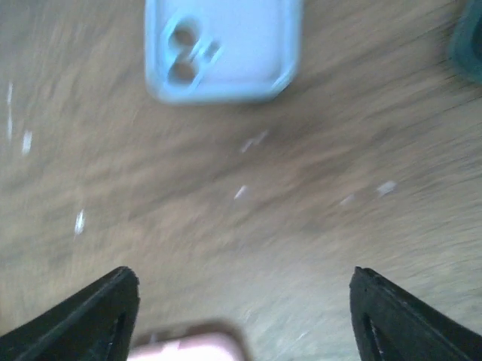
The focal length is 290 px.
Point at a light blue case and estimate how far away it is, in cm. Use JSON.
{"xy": [222, 49], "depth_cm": 14.9}
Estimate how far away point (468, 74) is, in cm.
12.3
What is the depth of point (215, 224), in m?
0.16
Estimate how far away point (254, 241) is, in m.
0.15
